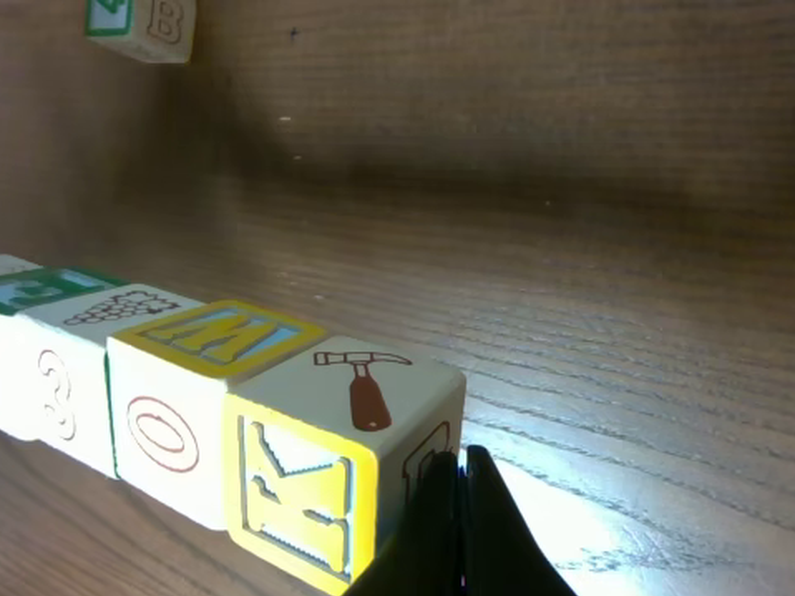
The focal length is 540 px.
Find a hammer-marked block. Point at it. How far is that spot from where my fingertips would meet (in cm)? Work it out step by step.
Where the fingertips would meet: at (443, 494), depth ≈ 9.5 cm
Hammer-marked block: at (341, 420), depth ≈ 8.6 cm
Ahead = object depth − fingertip depth = 8.6 − 9.5 = -0.9 cm
Right of the fingertips ≈ -1.6 cm
Down from the fingertips ≈ -1.5 cm
Distance = √(ahead² + right² + down²) = √((-0.9)² + (-1.6)² + (-1.5)²) = 2.4 cm
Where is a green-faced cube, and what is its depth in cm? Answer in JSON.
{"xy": [145, 27], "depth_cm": 21.8}
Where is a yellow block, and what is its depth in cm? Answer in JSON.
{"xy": [311, 507], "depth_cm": 8.7}
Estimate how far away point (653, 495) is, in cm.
17.0
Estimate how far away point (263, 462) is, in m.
0.091
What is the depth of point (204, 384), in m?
0.095
